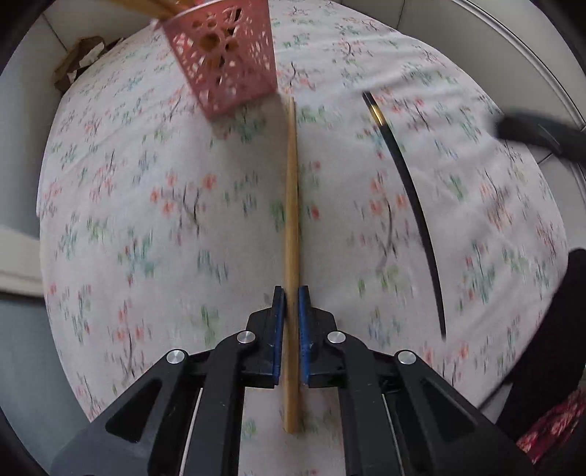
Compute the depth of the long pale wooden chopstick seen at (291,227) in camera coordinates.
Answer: Approx. 13.4 cm
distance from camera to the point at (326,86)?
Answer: Approx. 16.9 cm
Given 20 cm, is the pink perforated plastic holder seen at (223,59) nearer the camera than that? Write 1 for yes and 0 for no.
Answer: 1
